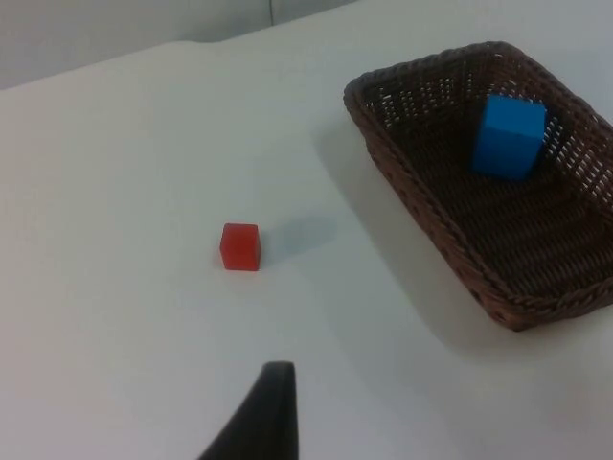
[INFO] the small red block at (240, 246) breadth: 33 millimetres
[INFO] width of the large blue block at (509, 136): 55 millimetres
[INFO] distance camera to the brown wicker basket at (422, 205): 454 millimetres
